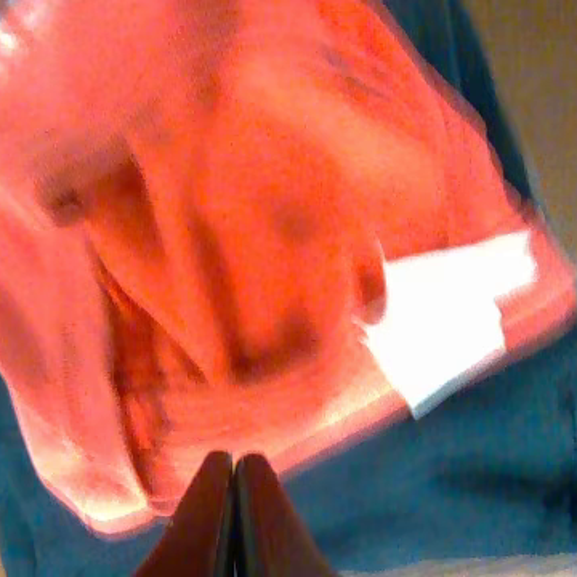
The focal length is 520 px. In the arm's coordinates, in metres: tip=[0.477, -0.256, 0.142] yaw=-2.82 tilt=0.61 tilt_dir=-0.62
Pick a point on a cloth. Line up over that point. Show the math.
Cloth: at (561, 481)
Going straight down, the gripper lands at: (325, 410)
Offset right in the picture ≈ 0.074 m
Offset up in the picture ≈ -0.029 m
Picture right, in the arm's axes = (cos(yaw), sin(yaw)) = (cos(-2.82), sin(-2.82)) = (-0.949, -0.316)
Picture up, in the arm's axes = (-sin(yaw), cos(yaw)) = (0.316, -0.949)
Move = offset right × picture right + offset up × picture up = 0.074 × (-0.949, -0.316) + (-0.029) × (0.316, -0.949) = (-0.079, 0.004) m
New position = tip + move = (0.477, -0.256) + (-0.079, 0.004) = (0.398, -0.252) m
Distance to move = √((-0.079)² + 0.004²) = 0.079 m
Lined up before the move (within 0.02 m)? 0.079 ≥ 0.02, so no
